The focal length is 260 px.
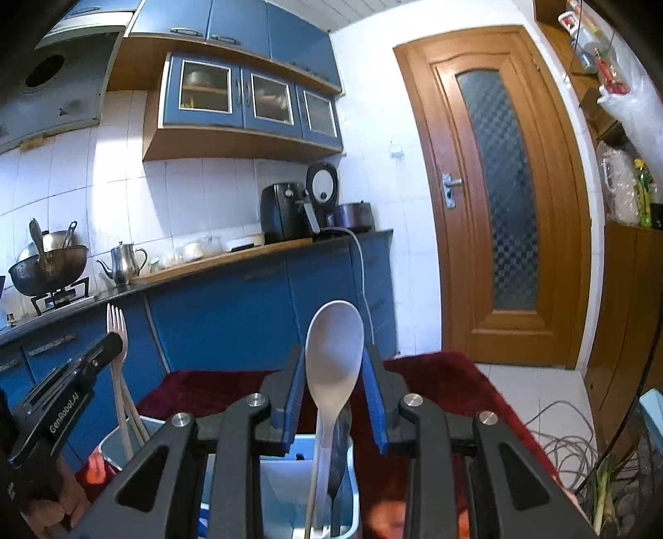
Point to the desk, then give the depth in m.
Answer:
(216, 387), 0.388 m

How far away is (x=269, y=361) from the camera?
78.4 centimetres

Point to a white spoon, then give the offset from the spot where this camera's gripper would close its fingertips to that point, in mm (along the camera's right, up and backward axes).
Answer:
[333,353], offset (0, 2, -4)

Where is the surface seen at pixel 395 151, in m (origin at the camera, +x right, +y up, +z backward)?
(0.353, 0.760, -1.242)

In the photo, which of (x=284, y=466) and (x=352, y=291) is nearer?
(x=284, y=466)

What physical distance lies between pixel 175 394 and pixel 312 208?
0.91 meters

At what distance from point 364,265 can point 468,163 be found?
750mm

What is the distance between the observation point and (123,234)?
2.521 ft

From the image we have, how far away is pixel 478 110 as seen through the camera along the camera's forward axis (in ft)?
2.90

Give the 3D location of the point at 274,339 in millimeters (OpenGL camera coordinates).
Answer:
(-188, -168, -806)

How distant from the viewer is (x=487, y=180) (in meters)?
0.99

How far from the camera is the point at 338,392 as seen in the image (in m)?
0.12

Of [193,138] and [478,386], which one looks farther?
[193,138]

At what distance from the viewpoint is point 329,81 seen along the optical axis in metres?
1.16

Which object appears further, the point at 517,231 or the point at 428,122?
the point at 428,122

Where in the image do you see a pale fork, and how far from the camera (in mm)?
[116, 327], 152 mm

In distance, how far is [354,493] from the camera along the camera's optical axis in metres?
0.12

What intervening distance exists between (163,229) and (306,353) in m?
1.11

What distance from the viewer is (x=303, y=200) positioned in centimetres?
108.7

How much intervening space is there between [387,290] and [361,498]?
129.3 centimetres
